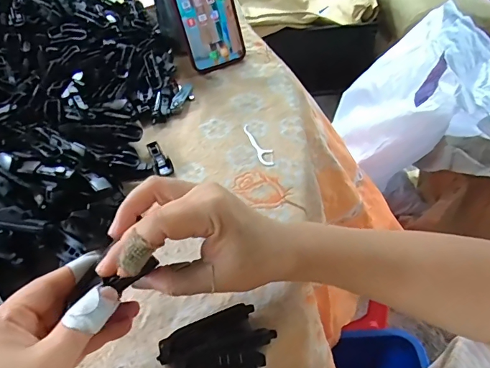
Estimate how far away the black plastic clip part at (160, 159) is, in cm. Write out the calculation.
Opposite edges: (155, 141), (166, 176)
Physical size ≈ 3.9 cm
Size in the image = √((166 - 155)² + (176 - 141)²) = 37 px
Focal length ≈ 410 px
Depth = focal length × physical size / size in the image = 410 × 3.9 / 37 = 43.2 cm
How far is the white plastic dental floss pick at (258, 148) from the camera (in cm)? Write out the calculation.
Opposite edges: (247, 124), (269, 166)
Physical size ≈ 5.1 cm
Size in the image = √((269 - 247)² + (166 - 124)²) = 47 px
Depth = focal length × physical size / size in the image = 410 × 5.1 / 47 = 44.5 cm
